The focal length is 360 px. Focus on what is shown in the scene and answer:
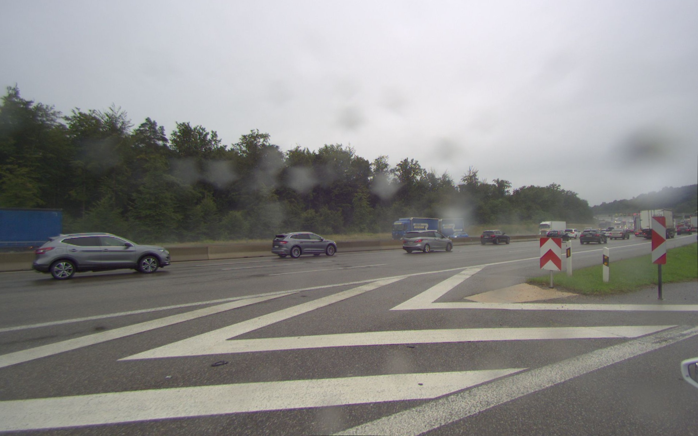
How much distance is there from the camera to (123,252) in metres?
13.7

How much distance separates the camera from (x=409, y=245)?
24766mm

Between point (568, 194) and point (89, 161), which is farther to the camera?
point (89, 161)

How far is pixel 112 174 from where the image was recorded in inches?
2844

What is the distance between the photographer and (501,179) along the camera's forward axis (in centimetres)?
903

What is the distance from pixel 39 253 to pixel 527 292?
15127 millimetres

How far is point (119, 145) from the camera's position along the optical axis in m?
74.7

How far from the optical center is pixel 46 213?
95.4ft

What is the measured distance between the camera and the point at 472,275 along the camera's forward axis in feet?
32.9

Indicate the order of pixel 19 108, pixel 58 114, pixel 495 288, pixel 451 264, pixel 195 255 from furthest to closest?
1. pixel 58 114
2. pixel 19 108
3. pixel 195 255
4. pixel 451 264
5. pixel 495 288

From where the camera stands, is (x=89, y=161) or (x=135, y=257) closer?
(x=135, y=257)

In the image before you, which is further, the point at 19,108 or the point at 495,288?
the point at 19,108

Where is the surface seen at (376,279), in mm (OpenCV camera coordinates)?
(671, 1540, 9802)

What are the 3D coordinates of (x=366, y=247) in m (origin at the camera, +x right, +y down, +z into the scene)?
(1.28, 2.27, 30.93)

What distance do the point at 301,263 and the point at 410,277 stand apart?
6938 millimetres

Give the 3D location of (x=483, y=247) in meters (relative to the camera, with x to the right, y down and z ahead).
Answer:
(3.39, 0.65, 9.17)

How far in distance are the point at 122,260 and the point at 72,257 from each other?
1.51 m

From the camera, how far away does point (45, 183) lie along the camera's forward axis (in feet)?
257

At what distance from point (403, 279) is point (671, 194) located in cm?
617

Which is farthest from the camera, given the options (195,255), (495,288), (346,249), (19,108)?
(19,108)

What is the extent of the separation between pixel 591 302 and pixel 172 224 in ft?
216

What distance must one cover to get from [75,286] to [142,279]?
3711 millimetres

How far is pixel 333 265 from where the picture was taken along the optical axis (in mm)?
14442
